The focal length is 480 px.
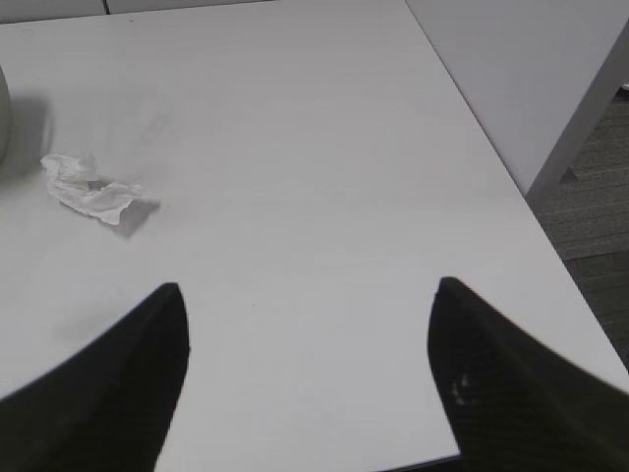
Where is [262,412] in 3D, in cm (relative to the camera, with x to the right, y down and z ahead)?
(-3.6, 12.8, 32.0)

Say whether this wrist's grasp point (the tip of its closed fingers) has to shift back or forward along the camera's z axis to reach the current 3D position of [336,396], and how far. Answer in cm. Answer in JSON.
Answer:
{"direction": "forward", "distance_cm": 20.7}

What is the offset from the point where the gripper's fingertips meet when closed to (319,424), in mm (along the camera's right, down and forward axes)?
(3, 109, 195)

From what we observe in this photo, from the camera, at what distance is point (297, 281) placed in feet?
1.259

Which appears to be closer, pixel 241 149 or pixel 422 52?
pixel 241 149

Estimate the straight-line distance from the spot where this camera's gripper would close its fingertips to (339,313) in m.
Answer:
0.251

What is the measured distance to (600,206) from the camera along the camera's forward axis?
1392 millimetres

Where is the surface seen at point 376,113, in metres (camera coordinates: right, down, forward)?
(0.064, -0.111, 0.514)

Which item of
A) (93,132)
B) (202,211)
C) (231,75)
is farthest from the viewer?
(231,75)

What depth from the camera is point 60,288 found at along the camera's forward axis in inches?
14.77

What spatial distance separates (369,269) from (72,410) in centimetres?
33.3

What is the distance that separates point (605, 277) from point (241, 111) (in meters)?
1.149

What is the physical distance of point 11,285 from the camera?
377mm

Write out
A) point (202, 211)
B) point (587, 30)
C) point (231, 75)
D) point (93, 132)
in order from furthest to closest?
1. point (231, 75)
2. point (93, 132)
3. point (202, 211)
4. point (587, 30)

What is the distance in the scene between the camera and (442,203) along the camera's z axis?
1.436 ft

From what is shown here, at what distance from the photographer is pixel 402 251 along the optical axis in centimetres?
40.3

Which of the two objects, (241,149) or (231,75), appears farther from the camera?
(231,75)

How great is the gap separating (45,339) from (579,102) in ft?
1.419

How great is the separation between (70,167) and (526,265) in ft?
1.288

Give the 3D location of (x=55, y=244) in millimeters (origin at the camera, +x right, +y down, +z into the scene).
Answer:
(-215, 22, 401)

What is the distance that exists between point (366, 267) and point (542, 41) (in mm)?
237

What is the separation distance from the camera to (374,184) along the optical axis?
0.450 meters

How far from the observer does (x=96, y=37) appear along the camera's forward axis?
590 millimetres

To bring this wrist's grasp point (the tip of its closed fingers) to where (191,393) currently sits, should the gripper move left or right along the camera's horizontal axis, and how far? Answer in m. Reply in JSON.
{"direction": "left", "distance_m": 0.084}

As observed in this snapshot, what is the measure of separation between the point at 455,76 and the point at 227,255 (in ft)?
1.108

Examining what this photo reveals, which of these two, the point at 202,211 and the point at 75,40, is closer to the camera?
the point at 202,211

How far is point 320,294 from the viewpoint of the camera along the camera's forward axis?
0.376 metres
